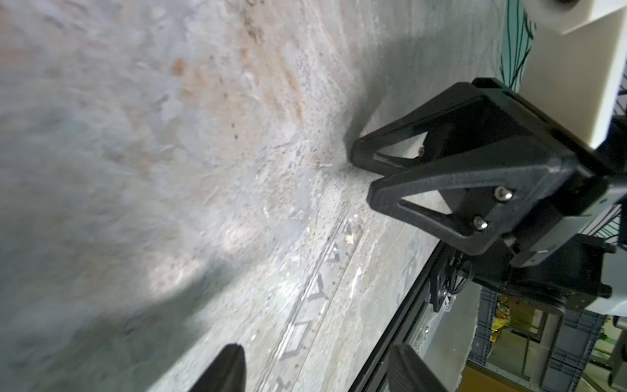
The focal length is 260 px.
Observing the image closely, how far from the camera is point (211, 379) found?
7.4 centimetres

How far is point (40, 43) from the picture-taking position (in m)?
0.064

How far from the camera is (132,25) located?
0.077 meters

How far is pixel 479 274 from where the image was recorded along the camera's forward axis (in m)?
0.354

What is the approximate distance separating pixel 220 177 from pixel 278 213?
3.5cm

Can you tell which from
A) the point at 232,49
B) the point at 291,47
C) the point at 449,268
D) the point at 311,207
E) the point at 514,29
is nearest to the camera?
the point at 232,49

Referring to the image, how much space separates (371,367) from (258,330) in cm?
15.5

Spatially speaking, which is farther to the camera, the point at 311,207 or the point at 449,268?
the point at 449,268

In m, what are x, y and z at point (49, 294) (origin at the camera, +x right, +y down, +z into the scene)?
(-0.070, 0.025, 0.069)

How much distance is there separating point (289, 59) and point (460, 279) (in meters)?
0.396

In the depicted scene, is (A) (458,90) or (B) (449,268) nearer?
(A) (458,90)

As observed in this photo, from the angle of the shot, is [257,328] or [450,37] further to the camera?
[450,37]

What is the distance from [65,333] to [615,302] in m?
0.429

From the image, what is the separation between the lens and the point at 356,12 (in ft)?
0.497

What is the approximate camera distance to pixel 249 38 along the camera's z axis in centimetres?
10.4

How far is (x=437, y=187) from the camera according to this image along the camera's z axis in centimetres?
12.9

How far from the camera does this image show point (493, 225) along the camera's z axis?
0.471 ft

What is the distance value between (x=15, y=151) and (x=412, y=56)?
0.750ft

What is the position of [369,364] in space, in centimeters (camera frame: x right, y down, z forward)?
(5.1, 14.3, 22.7)

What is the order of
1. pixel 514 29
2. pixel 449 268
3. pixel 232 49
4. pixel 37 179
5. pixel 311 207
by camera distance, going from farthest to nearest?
pixel 514 29, pixel 449 268, pixel 311 207, pixel 232 49, pixel 37 179

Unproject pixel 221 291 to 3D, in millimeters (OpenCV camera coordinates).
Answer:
(-39, 38, 108)

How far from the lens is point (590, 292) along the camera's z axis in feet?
0.882

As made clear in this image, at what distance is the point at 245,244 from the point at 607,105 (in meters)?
0.169
